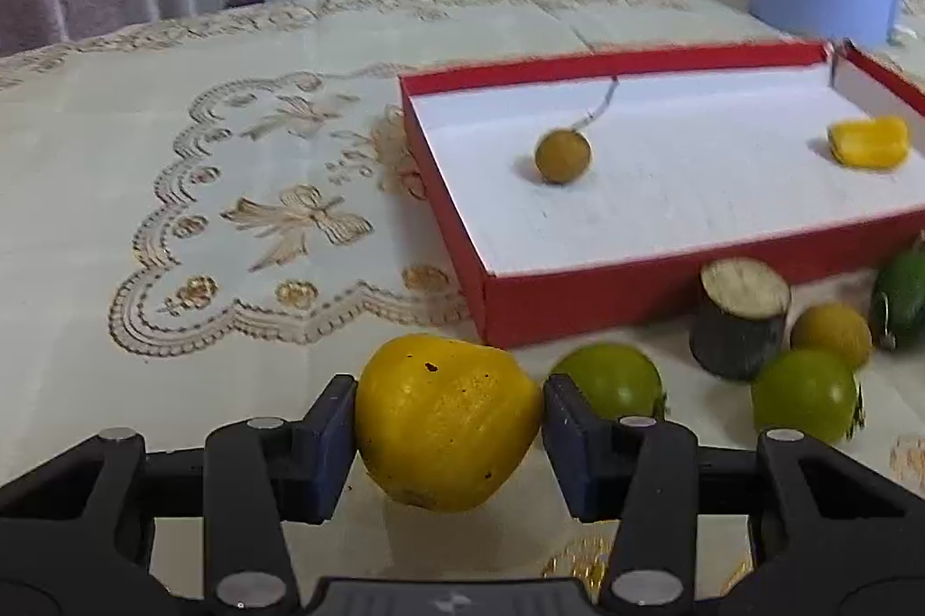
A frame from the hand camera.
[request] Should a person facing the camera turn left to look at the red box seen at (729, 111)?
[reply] Yes
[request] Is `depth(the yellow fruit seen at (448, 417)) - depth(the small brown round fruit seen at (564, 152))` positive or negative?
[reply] Negative
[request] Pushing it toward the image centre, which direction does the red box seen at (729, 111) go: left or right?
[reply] Left
